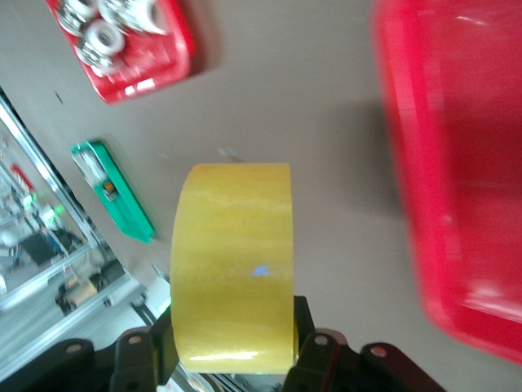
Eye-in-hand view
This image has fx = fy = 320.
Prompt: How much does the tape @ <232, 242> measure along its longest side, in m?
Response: About 0.092 meters.

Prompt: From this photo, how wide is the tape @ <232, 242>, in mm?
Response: Best guess: 48 millimeters.

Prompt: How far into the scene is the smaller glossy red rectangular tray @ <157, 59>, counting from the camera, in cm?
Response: About 44.2 centimeters.

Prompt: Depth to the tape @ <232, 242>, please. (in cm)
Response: Depth: 12.5 centimeters.

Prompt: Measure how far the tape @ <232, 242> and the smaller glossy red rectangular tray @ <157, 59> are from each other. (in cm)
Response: Roughly 40.6 centimeters in a straight line.

